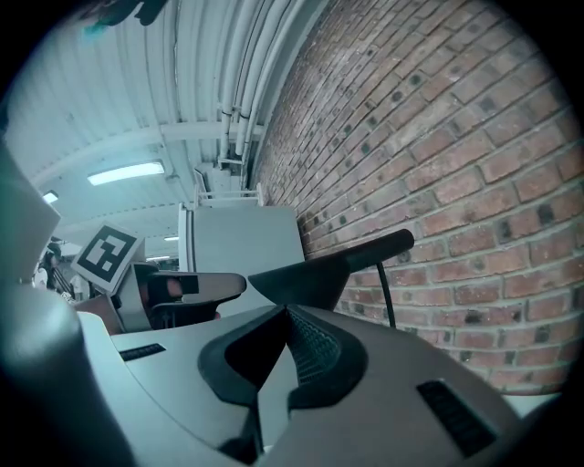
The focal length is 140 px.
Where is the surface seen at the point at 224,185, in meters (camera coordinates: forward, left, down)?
(1.932, 1.014, -0.766)

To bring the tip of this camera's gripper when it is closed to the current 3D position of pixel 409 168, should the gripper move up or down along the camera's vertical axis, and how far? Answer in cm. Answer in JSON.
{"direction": "up", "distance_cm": 22.4}

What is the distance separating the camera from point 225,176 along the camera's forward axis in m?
1.770

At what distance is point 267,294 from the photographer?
0.550ft

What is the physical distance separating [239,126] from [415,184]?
56.73 inches

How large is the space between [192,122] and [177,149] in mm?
501

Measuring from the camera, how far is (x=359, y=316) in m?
0.444

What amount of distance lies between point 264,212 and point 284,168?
0.471 metres

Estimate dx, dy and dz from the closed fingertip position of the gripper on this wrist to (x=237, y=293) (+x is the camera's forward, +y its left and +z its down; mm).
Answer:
(49, 57, 17)

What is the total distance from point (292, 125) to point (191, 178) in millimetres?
2085

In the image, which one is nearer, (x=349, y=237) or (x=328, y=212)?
(x=349, y=237)

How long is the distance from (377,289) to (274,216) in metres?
0.522

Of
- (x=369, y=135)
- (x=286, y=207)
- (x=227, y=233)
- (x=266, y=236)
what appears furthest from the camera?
(x=286, y=207)

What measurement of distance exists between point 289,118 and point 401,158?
2.714ft

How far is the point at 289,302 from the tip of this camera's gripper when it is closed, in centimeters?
6.5

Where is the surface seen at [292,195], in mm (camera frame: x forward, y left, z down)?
(861, -14, -255)

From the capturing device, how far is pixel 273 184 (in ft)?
3.767

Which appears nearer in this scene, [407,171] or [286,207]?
[407,171]

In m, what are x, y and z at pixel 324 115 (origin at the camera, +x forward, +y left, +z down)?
(0.498, -0.154, -0.543)

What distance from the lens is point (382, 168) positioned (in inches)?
13.14

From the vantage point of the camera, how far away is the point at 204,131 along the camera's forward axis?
1160 mm

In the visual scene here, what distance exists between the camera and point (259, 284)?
0.596 feet

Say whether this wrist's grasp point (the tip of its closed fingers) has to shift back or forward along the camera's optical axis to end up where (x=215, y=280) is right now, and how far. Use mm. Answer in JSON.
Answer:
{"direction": "forward", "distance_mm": 36}

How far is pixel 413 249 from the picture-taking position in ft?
0.930

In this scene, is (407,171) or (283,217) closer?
(407,171)

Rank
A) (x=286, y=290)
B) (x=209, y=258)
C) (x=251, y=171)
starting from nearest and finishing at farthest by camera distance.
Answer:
(x=286, y=290) < (x=209, y=258) < (x=251, y=171)

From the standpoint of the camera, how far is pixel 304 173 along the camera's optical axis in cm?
70.8
